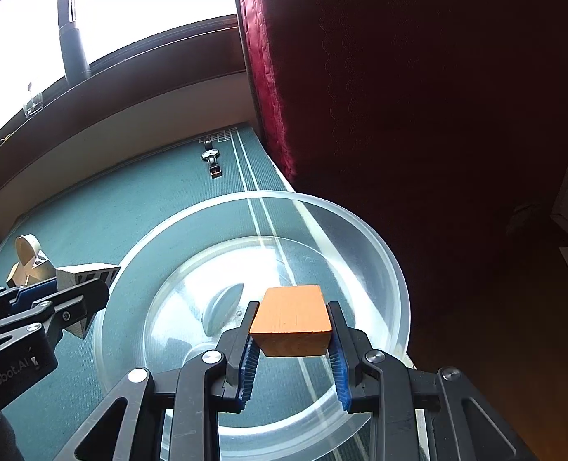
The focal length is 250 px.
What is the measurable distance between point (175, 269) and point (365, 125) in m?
0.306

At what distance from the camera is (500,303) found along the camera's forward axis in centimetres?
70.4

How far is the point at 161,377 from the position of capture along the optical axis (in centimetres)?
6.9

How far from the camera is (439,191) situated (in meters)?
0.431

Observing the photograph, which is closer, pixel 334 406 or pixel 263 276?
pixel 334 406

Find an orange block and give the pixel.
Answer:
[292, 321]

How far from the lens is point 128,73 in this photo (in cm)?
40.3

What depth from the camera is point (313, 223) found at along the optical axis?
23.2cm

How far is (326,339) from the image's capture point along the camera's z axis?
90 millimetres

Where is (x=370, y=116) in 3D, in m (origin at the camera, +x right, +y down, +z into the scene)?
(0.121, -0.164, 0.323)

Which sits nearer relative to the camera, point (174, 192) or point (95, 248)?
point (95, 248)

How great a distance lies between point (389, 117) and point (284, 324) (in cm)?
34.6

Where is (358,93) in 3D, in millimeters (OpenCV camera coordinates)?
(99, -189, 302)

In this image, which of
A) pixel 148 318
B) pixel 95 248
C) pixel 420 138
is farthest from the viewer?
pixel 420 138

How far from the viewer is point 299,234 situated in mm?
240

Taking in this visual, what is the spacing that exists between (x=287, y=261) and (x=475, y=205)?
54.8cm

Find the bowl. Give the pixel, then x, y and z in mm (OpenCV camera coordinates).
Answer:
(377, 241), at (68, 8, 176)

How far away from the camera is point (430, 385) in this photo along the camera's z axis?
0.061m

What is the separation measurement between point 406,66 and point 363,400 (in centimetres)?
39.4
